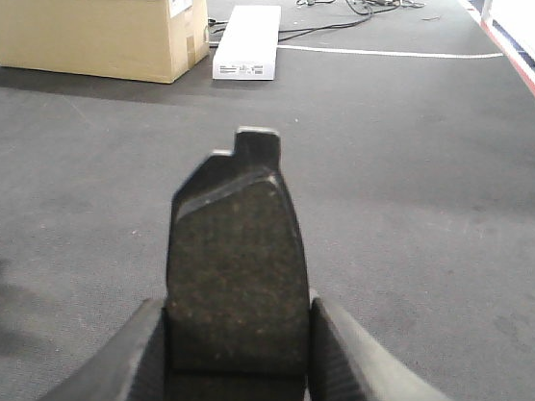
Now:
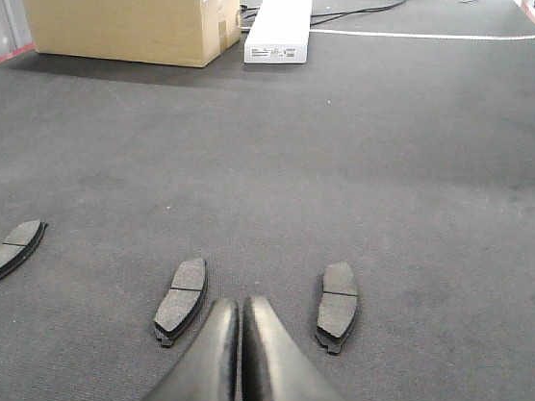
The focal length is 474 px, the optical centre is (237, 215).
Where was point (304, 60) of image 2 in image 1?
[272, 76]
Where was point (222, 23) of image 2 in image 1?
[190, 38]
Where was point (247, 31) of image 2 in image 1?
[216, 46]
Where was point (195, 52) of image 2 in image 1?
[163, 68]
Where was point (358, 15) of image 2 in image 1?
[325, 32]
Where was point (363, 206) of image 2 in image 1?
[330, 228]
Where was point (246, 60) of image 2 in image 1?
[215, 76]
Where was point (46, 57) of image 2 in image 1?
[8, 70]
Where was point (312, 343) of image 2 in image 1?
hidden
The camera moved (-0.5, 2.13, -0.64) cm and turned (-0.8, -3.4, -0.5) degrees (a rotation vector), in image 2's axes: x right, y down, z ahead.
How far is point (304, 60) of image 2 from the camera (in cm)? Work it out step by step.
Same point in image 1: (272, 76)
Lens distortion: small
Without the rotation = (272, 76) rotated by (0.8, 3.4, 0.5) degrees = (302, 68)
Shift in y = 68 - 60 = 8 px, too small to triangulate
Depth ≈ 105.9 cm
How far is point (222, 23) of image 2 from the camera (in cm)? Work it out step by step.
Same point in image 1: (190, 38)
Lens distortion: small
Without the rotation = (190, 38) rotated by (0.8, 3.4, 0.5) degrees = (220, 31)
Shift in y = 31 - 23 = 8 px, too small to triangulate
Depth ≈ 110.9 cm
